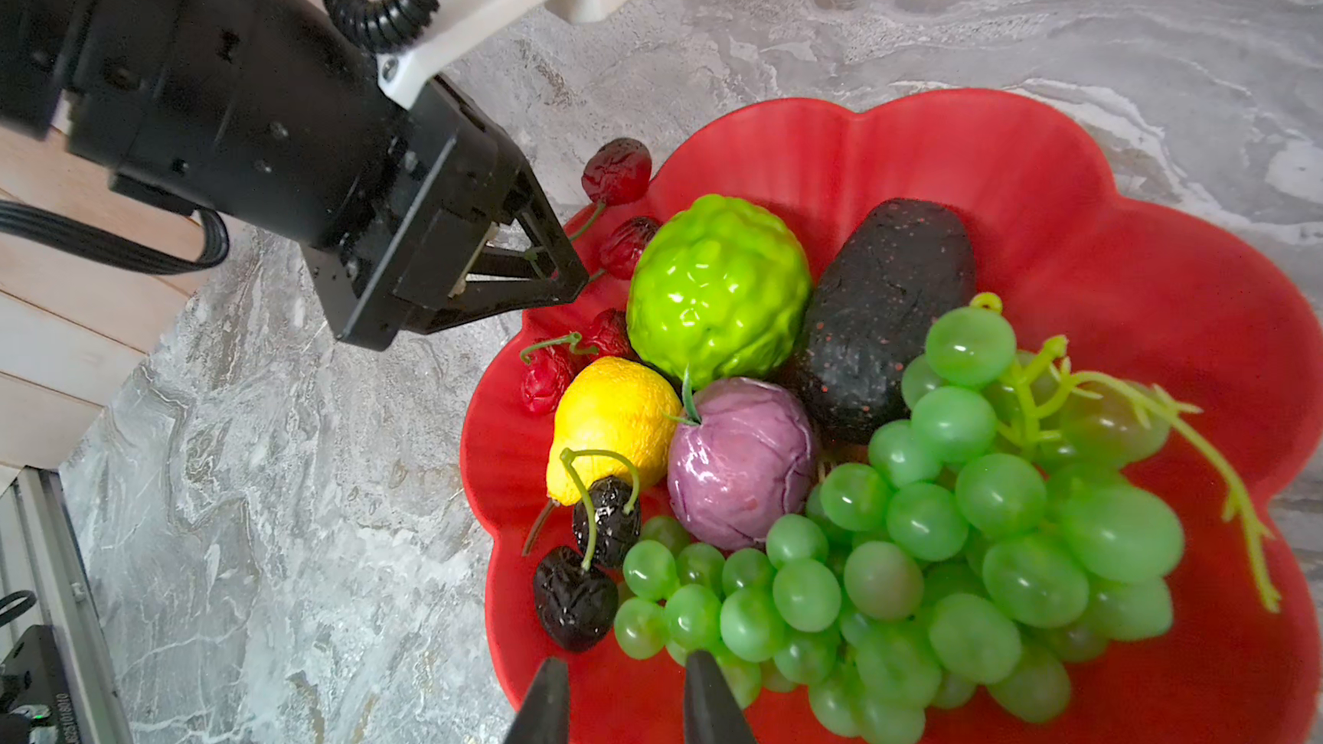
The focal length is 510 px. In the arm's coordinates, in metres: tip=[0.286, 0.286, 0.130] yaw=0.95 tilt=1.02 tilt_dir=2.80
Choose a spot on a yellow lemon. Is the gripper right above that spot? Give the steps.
Yellow lemon: pixel (617, 403)
Where the gripper would land: (745, 681)
Offset right in the picture ≈ -0.026 m
Offset up in the picture ≈ 0.087 m
Picture right, in the arm's axes = (cos(yaw), sin(yaw)) = (cos(0.95), sin(0.95)) = (0.582, 0.813)
Picture up, in the arm's axes = (-sin(yaw), cos(yaw)) = (-0.813, 0.582)
Move = offset right × picture right + offset up × picture up = -0.026 × (0.582, 0.813) + 0.087 × (-0.813, 0.582) = (-0.086, 0.029) m
New position = tip + move = (0.286, 0.286) + (-0.086, 0.029) = (0.200, 0.315) m
Distance to move = √((-0.086)² + 0.029²) = 0.091 m
Lined up (within 0.02 m)? 0.091 ≥ 0.02, so no
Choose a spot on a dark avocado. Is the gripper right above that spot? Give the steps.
Dark avocado: pixel (903, 272)
Where the gripper would land: (745, 681)
Offset right in the picture ≈ 0.077 m
Offset up in the picture ≈ 0.109 m
Picture right, in the arm's axes = (cos(yaw), sin(yaw)) = (cos(0.95), sin(0.95)) = (0.582, 0.813)
Picture up, in the arm's axes = (-sin(yaw), cos(yaw)) = (-0.813, 0.582)
Move = offset right × picture right + offset up × picture up = 0.077 × (0.582, 0.813) + 0.109 × (-0.813, 0.582) = (-0.044, 0.126) m
New position = tip + move = (0.286, 0.286) + (-0.044, 0.126) = (0.242, 0.412) m
Distance to move = √((-0.044)² + 0.126²) = 0.133 m
Lined up (within 0.02 m)? 0.133 ≥ 0.02, so no
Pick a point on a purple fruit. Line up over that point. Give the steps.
Purple fruit: pixel (739, 480)
Where the gripper would land: (745, 681)
Offset right in the picture ≈ 0.017 m
Offset up in the picture ≈ 0.052 m
Picture right, in the arm's axes = (cos(yaw), sin(yaw)) = (cos(0.95), sin(0.95)) = (0.582, 0.813)
Picture up, in the arm's axes = (-sin(yaw), cos(yaw)) = (-0.813, 0.582)
Move = offset right × picture right + offset up × picture up = 0.017 × (0.582, 0.813) + 0.052 × (-0.813, 0.582) = (-0.032, 0.044) m
New position = tip + move = (0.286, 0.286) + (-0.032, 0.044) = (0.254, 0.330) m
Distance to move = √((-0.032)² + 0.044²) = 0.054 m
Lined up to begin with (within 0.02 m)? 0.054 ≥ 0.02, so no
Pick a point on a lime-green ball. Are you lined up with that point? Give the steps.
Lime-green ball: pixel (719, 285)
Where the gripper would land: (745, 681)
Offset right in the picture ≈ 0.020 m, after correcting for the viewing angle (in raw pixels, the point is left of the landing spot)
Offset up in the picture ≈ 0.110 m
Picture right, in the arm's axes = (cos(yaw), sin(yaw)) = (cos(0.95), sin(0.95)) = (0.582, 0.813)
Picture up, in the arm's axes = (-sin(yaw), cos(yaw)) = (-0.813, 0.582)
Move = offset right × picture right + offset up × picture up = 0.020 × (0.582, 0.813) + 0.110 × (-0.813, 0.582) = (-0.078, 0.080) m
New position = tip + move = (0.286, 0.286) + (-0.078, 0.080) = (0.208, 0.366) m
Distance to move = √((-0.078)² + 0.080²) = 0.112 m
Lined up (within 0.02 m)? 0.112 ≥ 0.02, so no
